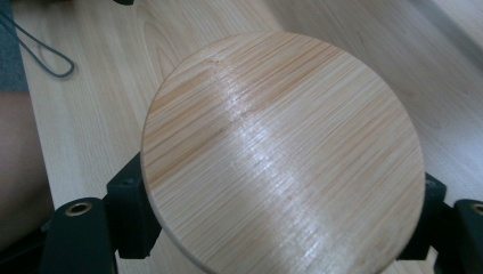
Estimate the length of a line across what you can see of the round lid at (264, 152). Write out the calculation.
True size ≈ 7.8 cm
Edges: (141, 152), (420, 152)
Size in the image = 420 - 141 = 279 px
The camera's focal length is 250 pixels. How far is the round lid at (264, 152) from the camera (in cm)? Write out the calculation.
Distance = focal length * true size / size in the image = 250 * 7.8 / 279 = 7.0 cm
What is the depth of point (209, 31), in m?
0.297
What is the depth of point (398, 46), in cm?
30.6
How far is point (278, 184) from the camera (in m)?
0.064
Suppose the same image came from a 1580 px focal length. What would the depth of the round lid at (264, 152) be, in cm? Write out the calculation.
Distance = focal length * true size / size in the image = 1580 * 7.8 / 279 = 44.2 cm
